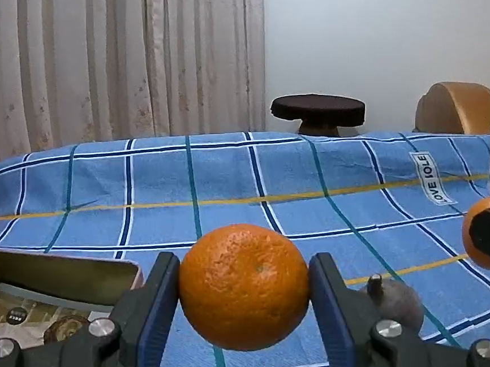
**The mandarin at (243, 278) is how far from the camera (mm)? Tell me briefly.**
Close to 104 mm.

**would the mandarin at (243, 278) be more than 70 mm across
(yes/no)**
No.

